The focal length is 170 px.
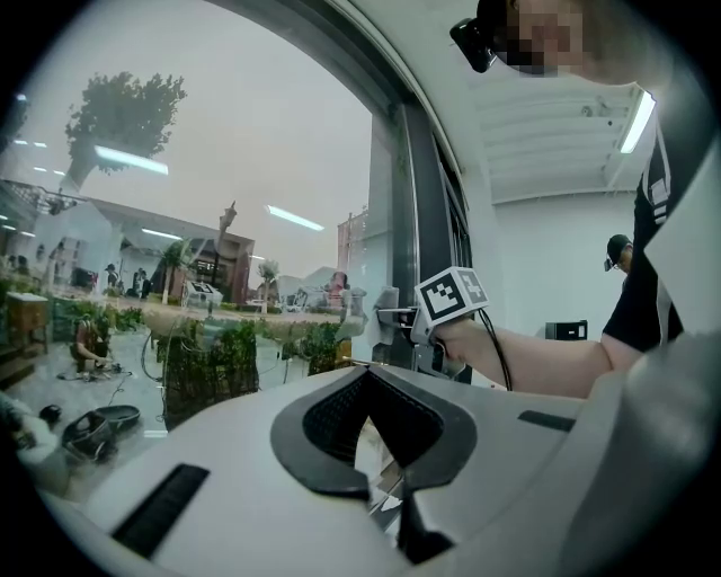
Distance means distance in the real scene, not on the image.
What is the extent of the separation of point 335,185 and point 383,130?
2.160ft

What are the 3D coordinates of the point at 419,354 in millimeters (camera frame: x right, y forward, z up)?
(99, 270, -118)

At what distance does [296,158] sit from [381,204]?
0.378 meters

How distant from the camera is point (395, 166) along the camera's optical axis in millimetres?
737

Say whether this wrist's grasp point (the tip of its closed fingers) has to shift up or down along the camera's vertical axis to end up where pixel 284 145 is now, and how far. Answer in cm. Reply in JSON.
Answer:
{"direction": "up", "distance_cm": 49.5}

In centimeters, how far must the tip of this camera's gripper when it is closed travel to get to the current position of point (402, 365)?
53.3

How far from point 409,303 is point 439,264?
17.7cm

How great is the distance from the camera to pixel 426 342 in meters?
0.246

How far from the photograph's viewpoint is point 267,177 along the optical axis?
0.392 meters

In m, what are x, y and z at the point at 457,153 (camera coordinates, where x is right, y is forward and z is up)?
(0.866, 1.184, 1.184)

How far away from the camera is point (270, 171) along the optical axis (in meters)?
0.397

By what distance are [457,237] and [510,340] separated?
111.6 cm

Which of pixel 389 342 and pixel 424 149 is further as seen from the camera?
pixel 424 149

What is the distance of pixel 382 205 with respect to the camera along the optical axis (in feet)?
2.259

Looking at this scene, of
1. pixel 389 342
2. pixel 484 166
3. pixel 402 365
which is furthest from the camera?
pixel 484 166

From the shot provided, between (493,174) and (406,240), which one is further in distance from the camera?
(493,174)

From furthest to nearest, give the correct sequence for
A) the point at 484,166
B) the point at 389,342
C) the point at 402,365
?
the point at 484,166 → the point at 402,365 → the point at 389,342

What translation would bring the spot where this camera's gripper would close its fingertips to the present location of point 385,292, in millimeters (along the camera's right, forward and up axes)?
(41, 235, 38)

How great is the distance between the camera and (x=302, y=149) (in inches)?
18.34

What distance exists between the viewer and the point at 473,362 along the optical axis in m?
0.214

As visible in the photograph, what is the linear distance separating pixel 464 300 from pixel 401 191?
663mm

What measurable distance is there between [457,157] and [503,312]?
1.412 m

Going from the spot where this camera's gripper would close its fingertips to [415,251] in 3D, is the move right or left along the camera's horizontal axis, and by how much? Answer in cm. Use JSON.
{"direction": "right", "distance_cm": 19.3}

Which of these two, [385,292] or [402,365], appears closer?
[385,292]

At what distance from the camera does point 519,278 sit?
1.635 m

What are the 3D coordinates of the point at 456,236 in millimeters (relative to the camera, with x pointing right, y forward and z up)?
(670, 1084, 346)

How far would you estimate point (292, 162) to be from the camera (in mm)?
443
